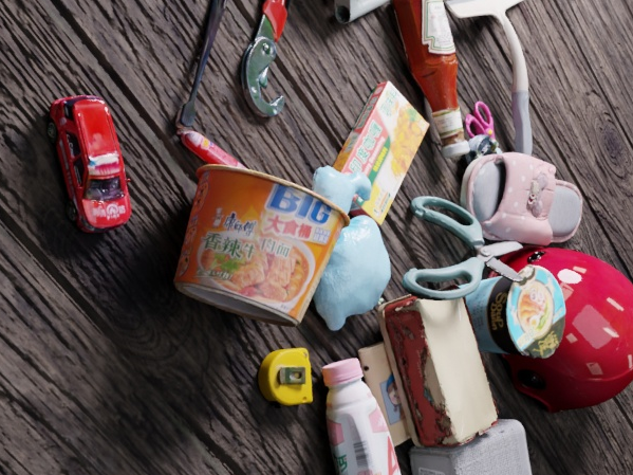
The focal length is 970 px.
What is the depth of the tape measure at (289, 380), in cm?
97.8
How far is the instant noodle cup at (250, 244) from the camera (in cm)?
90.1
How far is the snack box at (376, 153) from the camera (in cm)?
110.3
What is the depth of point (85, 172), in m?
0.82
